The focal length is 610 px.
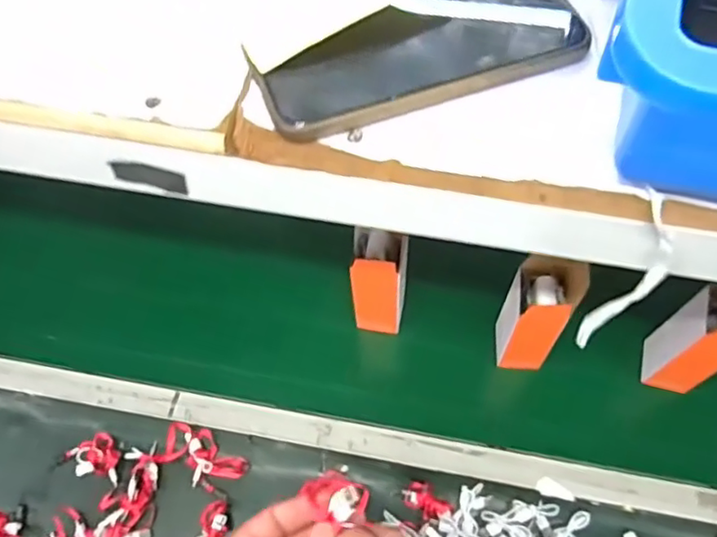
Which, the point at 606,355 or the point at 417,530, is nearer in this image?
the point at 417,530

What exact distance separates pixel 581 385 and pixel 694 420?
16.8cm

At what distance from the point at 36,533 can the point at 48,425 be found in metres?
0.13

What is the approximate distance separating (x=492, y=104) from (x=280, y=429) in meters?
0.59

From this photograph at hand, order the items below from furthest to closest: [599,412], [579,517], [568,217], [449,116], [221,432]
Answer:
1. [599,412]
2. [221,432]
3. [579,517]
4. [568,217]
5. [449,116]

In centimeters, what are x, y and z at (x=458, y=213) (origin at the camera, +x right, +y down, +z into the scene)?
(6.1, -3.1, 35.7)

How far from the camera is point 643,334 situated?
0.79 meters

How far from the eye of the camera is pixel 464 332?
0.87m

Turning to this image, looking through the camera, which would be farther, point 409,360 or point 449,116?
point 409,360

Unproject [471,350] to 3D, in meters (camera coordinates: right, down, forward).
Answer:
(0.170, 0.124, 0.876)

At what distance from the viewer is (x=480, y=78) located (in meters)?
0.29

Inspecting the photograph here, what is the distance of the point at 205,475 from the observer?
2.450 ft

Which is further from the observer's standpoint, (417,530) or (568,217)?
(417,530)

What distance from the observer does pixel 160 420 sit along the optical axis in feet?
2.58

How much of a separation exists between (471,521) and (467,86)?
0.56 m

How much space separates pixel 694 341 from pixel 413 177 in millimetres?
516

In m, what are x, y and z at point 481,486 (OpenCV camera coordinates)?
(0.151, 0.265, 0.702)

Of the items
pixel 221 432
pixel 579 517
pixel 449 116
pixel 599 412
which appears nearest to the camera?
pixel 449 116

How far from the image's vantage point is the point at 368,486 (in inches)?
28.52

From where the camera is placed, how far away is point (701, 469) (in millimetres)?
865

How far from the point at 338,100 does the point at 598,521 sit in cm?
63.7

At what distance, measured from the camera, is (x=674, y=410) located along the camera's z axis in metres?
0.83

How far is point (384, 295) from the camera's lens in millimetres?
708
